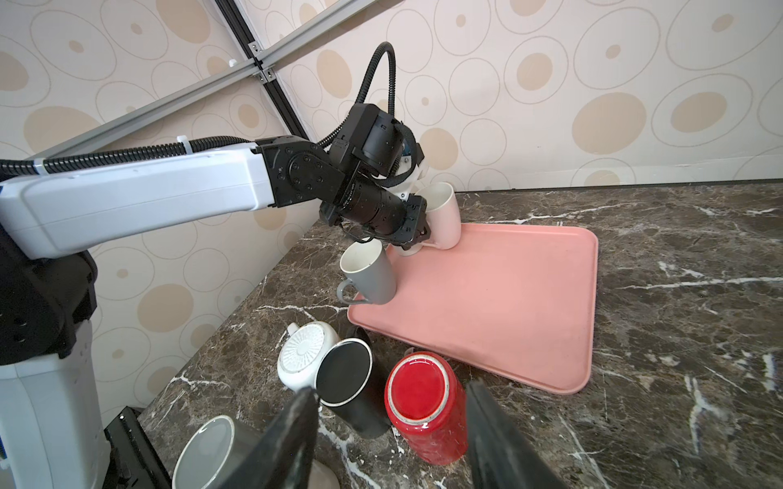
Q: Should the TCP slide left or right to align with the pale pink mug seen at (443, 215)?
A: right
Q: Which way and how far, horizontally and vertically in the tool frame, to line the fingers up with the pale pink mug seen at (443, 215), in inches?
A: 3.4 to the right, 3.3 down
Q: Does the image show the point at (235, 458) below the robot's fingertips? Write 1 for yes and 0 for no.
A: 1
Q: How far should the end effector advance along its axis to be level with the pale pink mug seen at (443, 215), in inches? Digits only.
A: 14.8
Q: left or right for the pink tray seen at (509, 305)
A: right
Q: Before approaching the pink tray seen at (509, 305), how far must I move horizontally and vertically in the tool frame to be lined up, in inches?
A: 7.0 to the right, 7.0 down
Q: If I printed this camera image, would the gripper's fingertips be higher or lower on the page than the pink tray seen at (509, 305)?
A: lower
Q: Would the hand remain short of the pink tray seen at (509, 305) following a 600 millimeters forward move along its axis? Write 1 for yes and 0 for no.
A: 0
